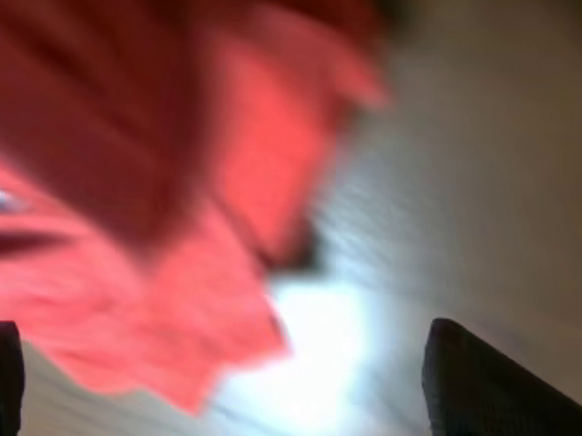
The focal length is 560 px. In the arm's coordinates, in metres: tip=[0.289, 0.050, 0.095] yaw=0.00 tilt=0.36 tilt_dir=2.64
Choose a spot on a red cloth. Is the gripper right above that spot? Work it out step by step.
Red cloth: at (81, 43)
Where the gripper would land: (305, 213)
Gap right in the picture ≈ -0.055 m
Gap up in the picture ≈ 0.050 m
Picture right, in the arm's axes = (cos(yaw), sin(yaw)) = (cos(0.00), sin(0.00)) = (1.000, 0.000)
Picture up, in the arm's axes = (-sin(yaw), cos(yaw)) = (0.000, 1.000)
Move = gap right · picture right + gap up · picture up = -0.055 · (1.000, 0.000) + 0.050 · (0.000, 1.000) = (-0.055, 0.050) m
Target = tip + move = (0.289, 0.050) + (-0.055, 0.050) = (0.234, 0.100) m
Length of the move = √((-0.055)² + 0.050²) = 0.074 m
Lined up (within 0.02 m)? 0.074 ≥ 0.02, so no
